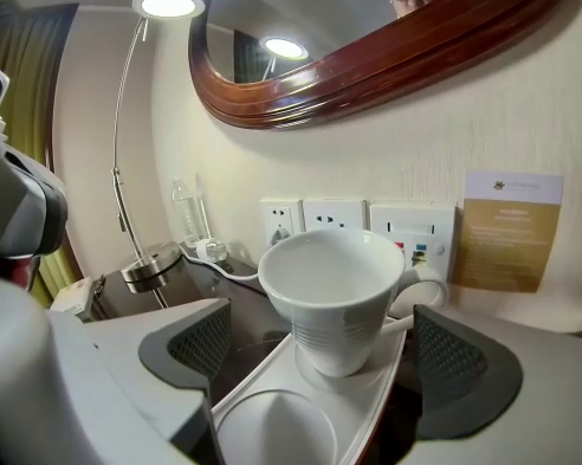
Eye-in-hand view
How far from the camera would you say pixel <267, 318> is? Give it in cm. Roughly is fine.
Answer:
Pixel <267, 318> sits about 24 cm away.
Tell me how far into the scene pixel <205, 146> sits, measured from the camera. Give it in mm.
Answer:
Approximately 416 mm.
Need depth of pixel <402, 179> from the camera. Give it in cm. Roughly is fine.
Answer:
That's 15 cm.
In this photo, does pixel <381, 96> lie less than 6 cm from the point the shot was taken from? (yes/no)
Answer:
No
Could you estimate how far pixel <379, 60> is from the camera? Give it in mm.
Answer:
That's 102 mm.
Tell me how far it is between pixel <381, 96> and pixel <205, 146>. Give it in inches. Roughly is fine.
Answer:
Just about 17 in.
